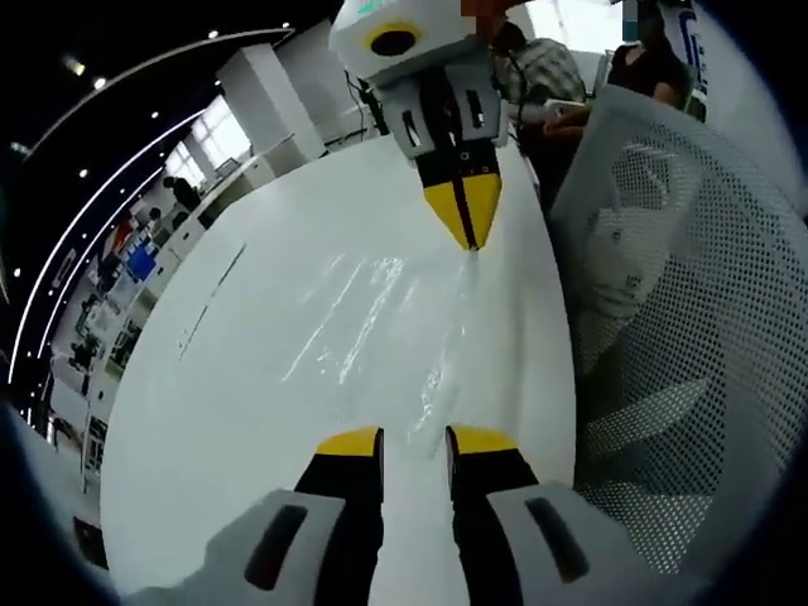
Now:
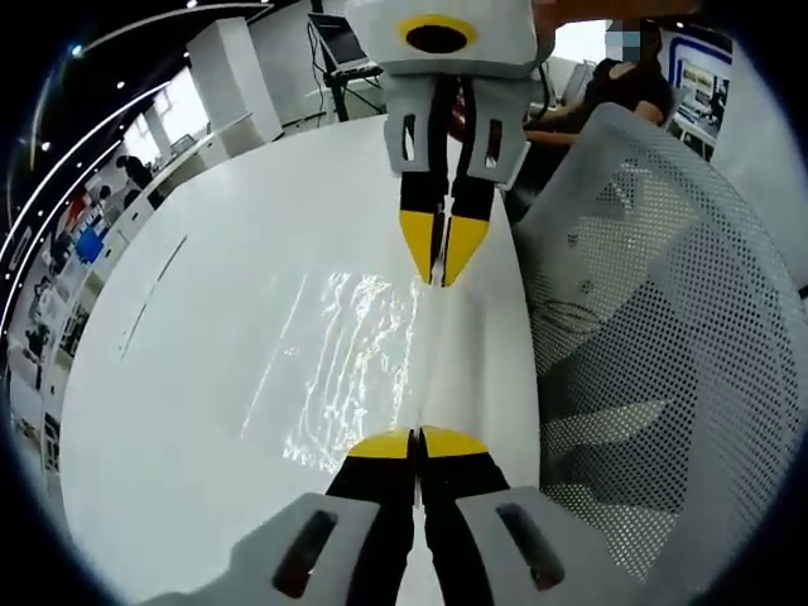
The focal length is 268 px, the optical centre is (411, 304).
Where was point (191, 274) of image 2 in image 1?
[247, 280]
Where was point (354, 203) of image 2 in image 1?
[399, 208]
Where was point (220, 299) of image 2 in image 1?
[276, 299]
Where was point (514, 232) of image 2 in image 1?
[548, 221]
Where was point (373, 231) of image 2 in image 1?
[418, 232]
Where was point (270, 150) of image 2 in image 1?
[316, 166]
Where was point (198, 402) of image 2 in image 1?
[252, 389]
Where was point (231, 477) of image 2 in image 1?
[277, 456]
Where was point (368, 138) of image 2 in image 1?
hidden
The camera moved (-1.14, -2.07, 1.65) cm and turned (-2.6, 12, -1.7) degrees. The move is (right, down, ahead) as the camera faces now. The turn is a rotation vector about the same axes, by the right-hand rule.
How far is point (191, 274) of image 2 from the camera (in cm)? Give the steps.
In image 1: (247, 280)
Lens distortion: too large to triangulate
Depth by eye ≈ 31.0 cm
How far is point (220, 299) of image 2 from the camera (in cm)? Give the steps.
In image 1: (276, 299)
Lens distortion: too large to triangulate
Depth by eye ≈ 26.4 cm
